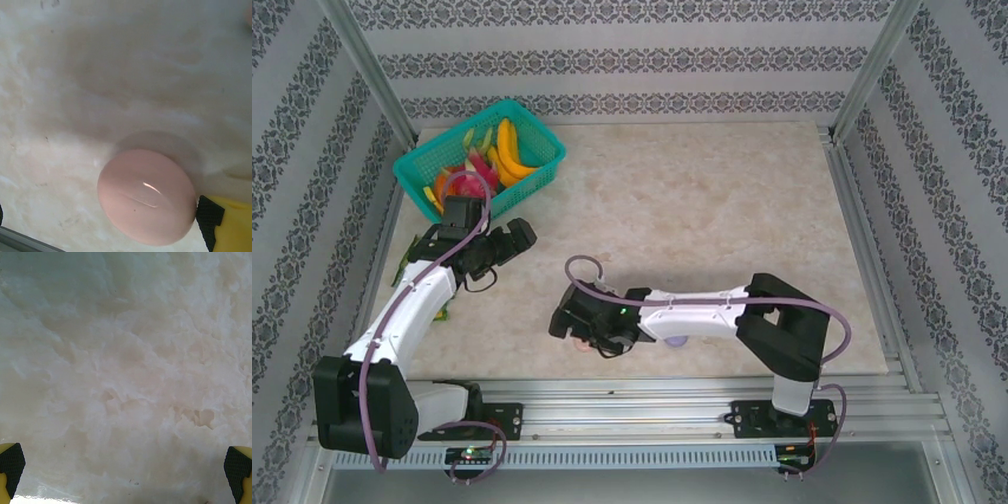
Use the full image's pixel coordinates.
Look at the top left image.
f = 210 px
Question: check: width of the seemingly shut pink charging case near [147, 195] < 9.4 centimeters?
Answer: yes

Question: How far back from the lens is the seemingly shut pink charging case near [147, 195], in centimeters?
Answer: 10.1

